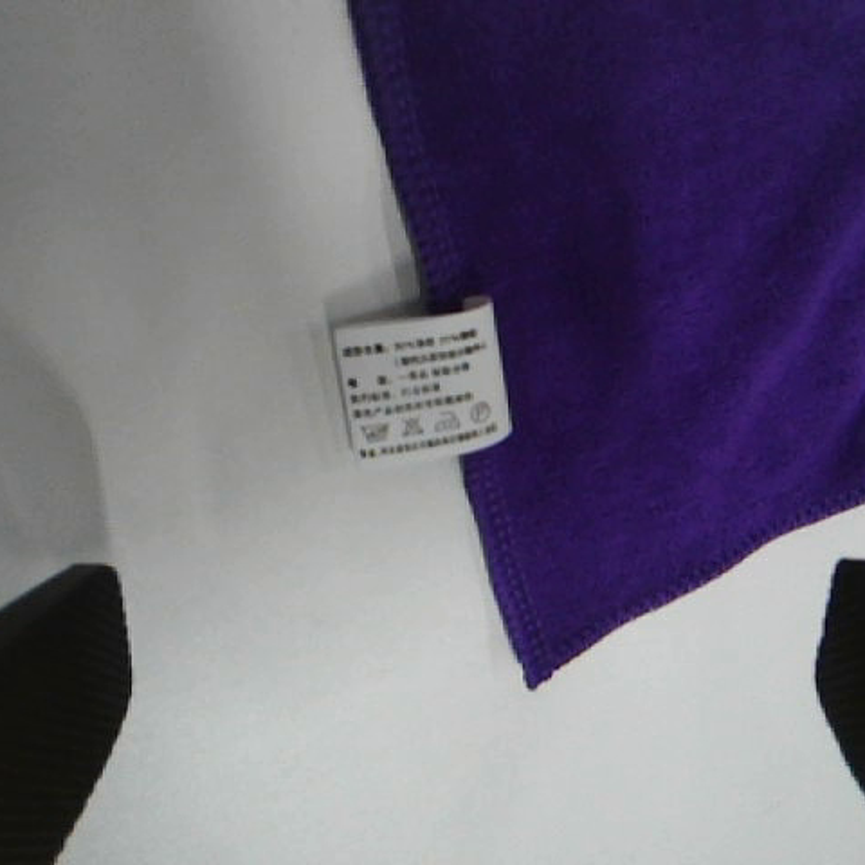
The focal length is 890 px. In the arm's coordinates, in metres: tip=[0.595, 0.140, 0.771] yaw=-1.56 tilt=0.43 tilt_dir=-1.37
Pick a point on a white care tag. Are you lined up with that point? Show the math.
White care tag: pixel (420, 379)
Where the gripper would land: (379, 515)
Error right in the image ≈ 0.006 m
Error up in the image ≈ 0.025 m
Image right, in the arm's axes = (cos(yaw), sin(yaw)) = (cos(-1.56), sin(-1.56)) = (0.011, -1.000)
Image up, in the arm's axes = (-sin(yaw), cos(yaw)) = (1.000, 0.011)
Move = error right · image right + error up · image up = 0.006 · (0.011, -1.000) + 0.025 · (1.000, 0.011) = (0.025, -0.006) m
Goal = tip + move = (0.595, 0.140) + (0.025, -0.006) = (0.620, 0.134) m
Length of the move = √(0.025² + (-0.006)²) = 0.026 m
Lined up (within 0.02 m)? 0.026 ≥ 0.02, so no
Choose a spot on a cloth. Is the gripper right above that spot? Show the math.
Cloth: pixel (754, 226)
Where the gripper would land: (379, 515)
Error right in the image ≈ 0.078 m
Error up in the image ≈ 0.048 m
Image right, in the arm's axes = (cos(yaw), sin(yaw)) = (cos(-1.56), sin(-1.56)) = (0.011, -1.000)
Image up, in the arm's axes = (-sin(yaw), cos(yaw)) = (1.000, 0.011)
Move = error right · image right + error up · image up = 0.078 · (0.011, -1.000) + 0.048 · (1.000, 0.011) = (0.049, -0.077) m
Goal = tip + move = (0.595, 0.140) + (0.049, -0.077) = (0.644, 0.063) m
Length of the move = √(0.049² + (-0.077)²) = 0.091 m
Lined up (within 0.02 m)? 0.091 ≥ 0.02, so no
